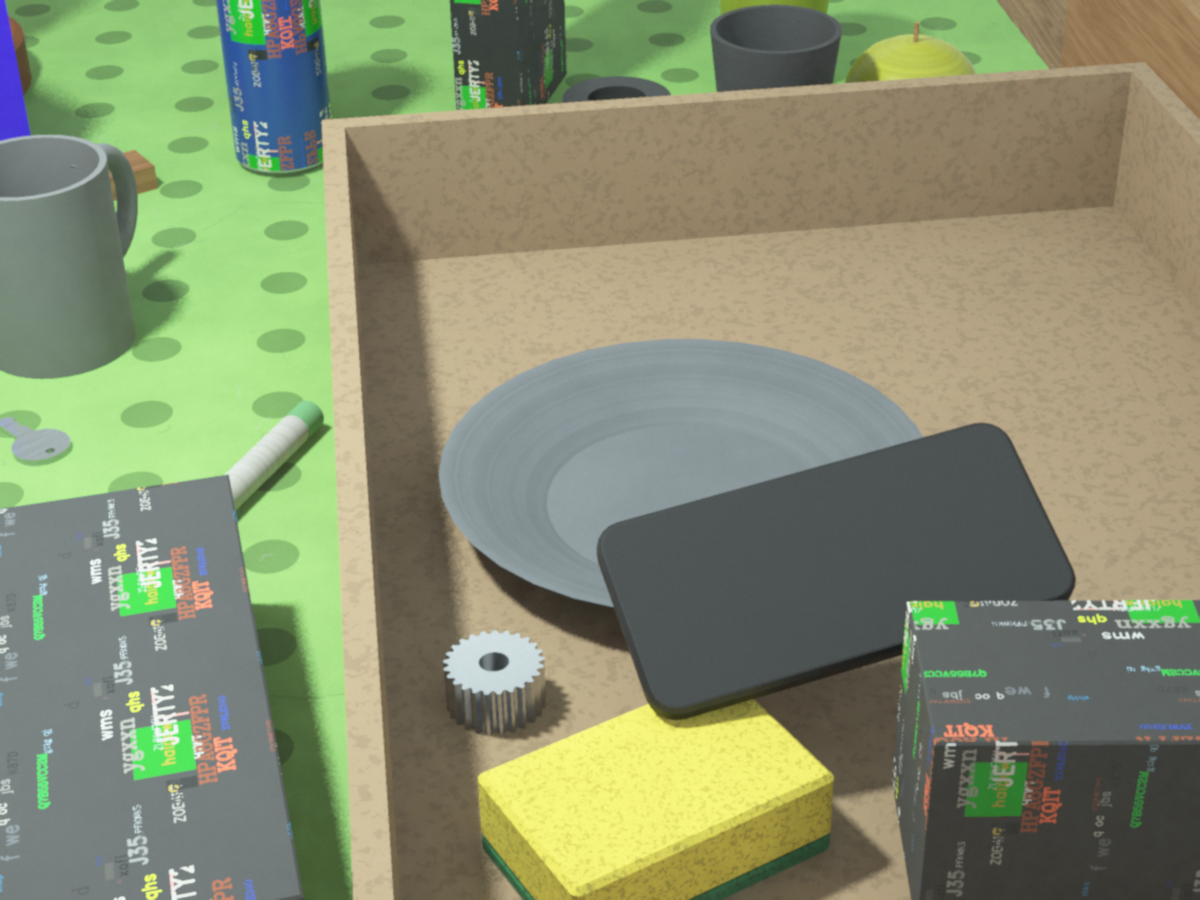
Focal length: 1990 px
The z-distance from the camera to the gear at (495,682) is 0.672 meters.
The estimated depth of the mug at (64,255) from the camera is 0.858 meters.
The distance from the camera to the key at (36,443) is 0.836 meters.
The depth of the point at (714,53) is 0.991 meters.
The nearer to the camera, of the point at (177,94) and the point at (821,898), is the point at (821,898).
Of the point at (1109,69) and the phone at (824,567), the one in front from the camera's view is the phone at (824,567).
